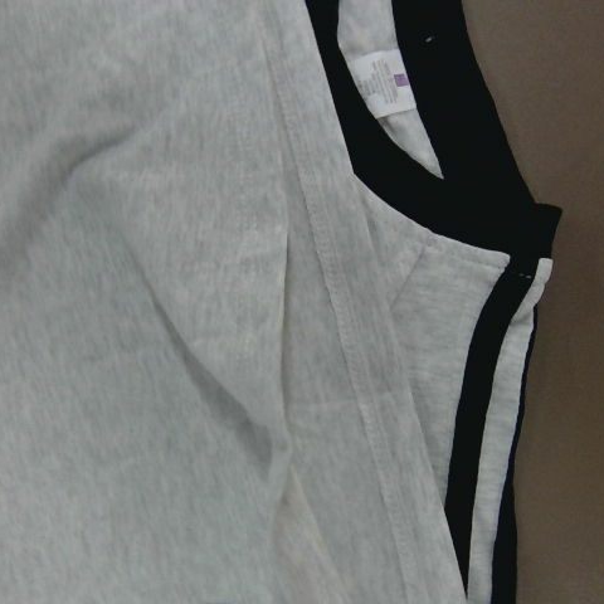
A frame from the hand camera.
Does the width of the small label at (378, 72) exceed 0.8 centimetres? yep
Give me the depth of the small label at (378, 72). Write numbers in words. twenty-three centimetres
